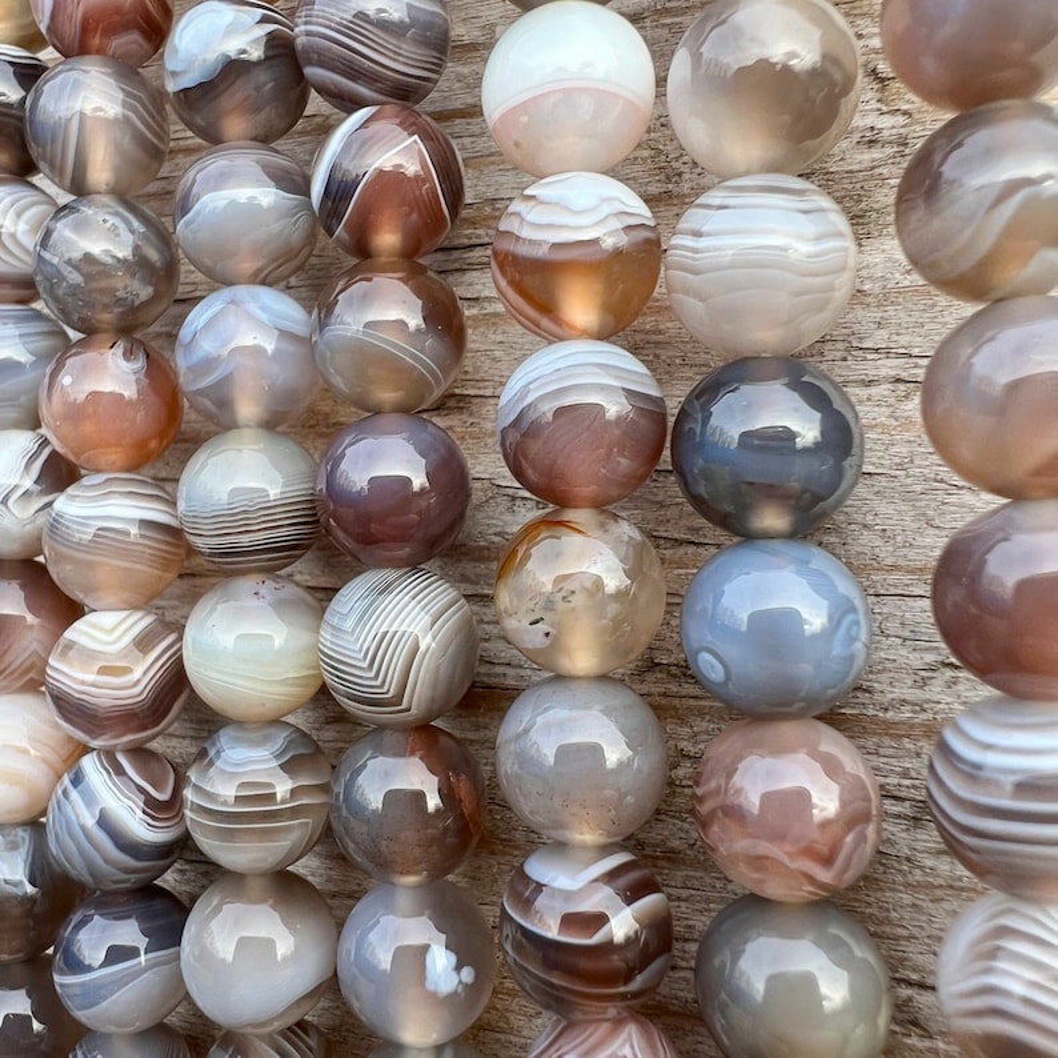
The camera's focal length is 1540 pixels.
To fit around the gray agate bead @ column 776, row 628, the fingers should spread 0.4 inches.
